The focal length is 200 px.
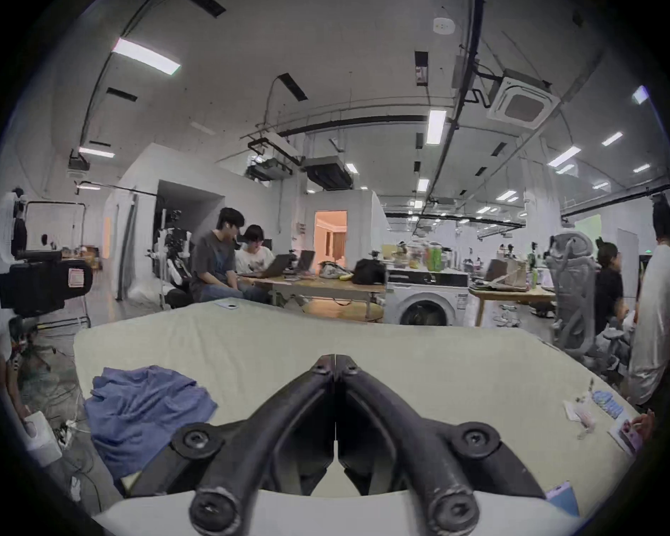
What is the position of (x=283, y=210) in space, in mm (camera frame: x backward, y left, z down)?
(-6309, 1685, -1879)

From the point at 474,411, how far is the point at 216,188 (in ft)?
18.794

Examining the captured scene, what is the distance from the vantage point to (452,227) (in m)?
7.248

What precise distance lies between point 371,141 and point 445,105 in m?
3.661

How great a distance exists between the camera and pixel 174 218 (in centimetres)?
242.4

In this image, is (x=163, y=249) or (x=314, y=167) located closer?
(x=163, y=249)

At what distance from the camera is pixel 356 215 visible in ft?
20.724

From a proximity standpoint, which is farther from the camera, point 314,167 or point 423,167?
point 423,167

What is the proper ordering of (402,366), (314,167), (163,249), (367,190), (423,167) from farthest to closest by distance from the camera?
1. (423,167)
2. (367,190)
3. (314,167)
4. (163,249)
5. (402,366)

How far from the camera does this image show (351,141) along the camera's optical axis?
6.364 m

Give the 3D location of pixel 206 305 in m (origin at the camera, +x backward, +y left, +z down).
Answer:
(-1.070, 0.798, 0.233)

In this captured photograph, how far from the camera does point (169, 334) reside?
610mm

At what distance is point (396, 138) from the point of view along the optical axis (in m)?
5.885

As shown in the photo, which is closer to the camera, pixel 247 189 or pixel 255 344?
pixel 255 344

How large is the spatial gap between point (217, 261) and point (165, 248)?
185.3cm

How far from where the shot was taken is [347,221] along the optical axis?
21.021 ft

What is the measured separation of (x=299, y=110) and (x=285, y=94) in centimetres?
73.7

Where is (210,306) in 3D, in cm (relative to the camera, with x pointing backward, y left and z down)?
(-106.4, 75.8, 23.4)

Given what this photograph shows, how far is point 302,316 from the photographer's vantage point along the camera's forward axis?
1.110 metres

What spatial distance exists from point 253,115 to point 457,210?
872.8 centimetres

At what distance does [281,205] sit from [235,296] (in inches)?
216.59

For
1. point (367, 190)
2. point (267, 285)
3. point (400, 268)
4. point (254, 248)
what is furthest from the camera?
point (367, 190)

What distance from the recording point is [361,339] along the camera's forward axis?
2.739 feet
